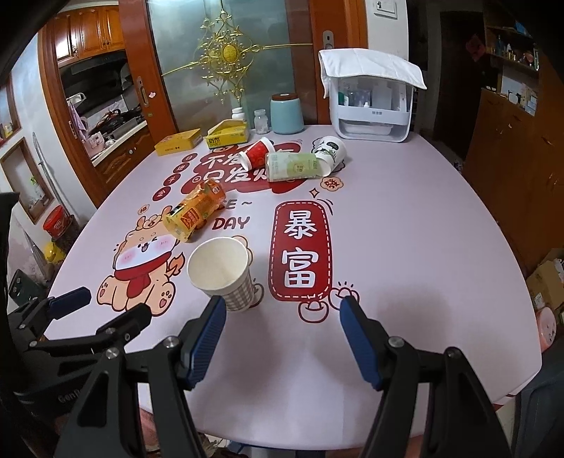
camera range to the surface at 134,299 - 29.6 cm
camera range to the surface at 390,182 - 43.8 cm
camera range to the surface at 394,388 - 5.2 cm
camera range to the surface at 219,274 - 25.7 cm
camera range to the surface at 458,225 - 33.4 cm
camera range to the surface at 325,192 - 42.7 cm
